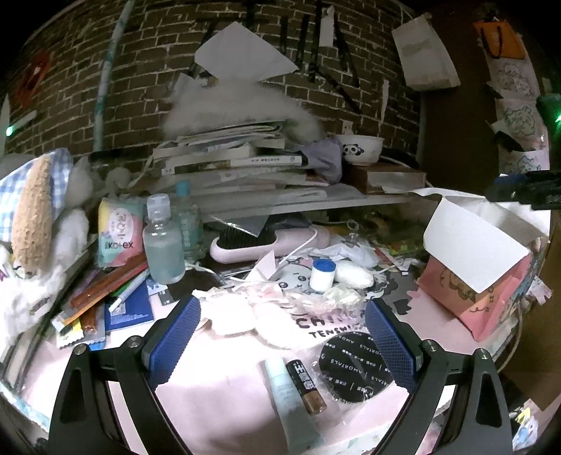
ok so the surface at (452, 246) and the surface at (182, 360), which one is further away from the camera in this shot
Reply in plain English. Seen from the camera, of the surface at (452, 246) and the surface at (182, 360) the further one is the surface at (452, 246).
distance from camera to the blue cap seen at (324, 265) (inches)? No need to be exact. Reply in plain English. Seen from the camera, the blue cap seen at (324, 265) lies at a depth of 10in.
Work out how much farther the surface at (403, 102) lies from the camera than the surface at (287, 418) does. I need it in inches. No need to be exact. Reply in plain English. The depth of the surface at (403, 102) exceeds that of the surface at (287, 418) by 21in.
Work out which of the surface at (236, 167) and the surface at (216, 322) is closer to the camera. Reply in plain English. Of the surface at (236, 167) and the surface at (216, 322), the lower depth value goes to the surface at (216, 322).
how far between the surface at (403, 102) and the blue cap seen at (324, 265)
I need it in inches. No need to be exact. Reply in plain English. The surface at (403, 102) and the blue cap seen at (324, 265) sit about 32in from each other.
